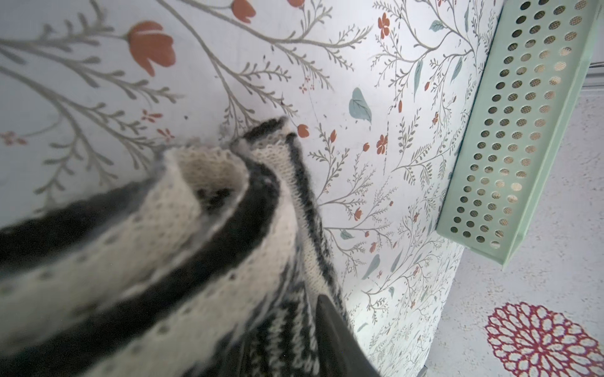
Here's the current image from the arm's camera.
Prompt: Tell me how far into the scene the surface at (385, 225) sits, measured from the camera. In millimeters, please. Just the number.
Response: 223

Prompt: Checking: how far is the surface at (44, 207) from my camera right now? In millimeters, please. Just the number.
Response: 69

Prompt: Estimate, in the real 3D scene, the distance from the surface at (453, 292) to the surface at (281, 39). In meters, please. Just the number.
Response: 0.742

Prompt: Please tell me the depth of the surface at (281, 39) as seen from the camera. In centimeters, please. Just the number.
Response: 10.3

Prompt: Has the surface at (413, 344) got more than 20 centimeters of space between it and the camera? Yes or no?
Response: yes

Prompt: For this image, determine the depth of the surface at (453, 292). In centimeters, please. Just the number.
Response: 57.8

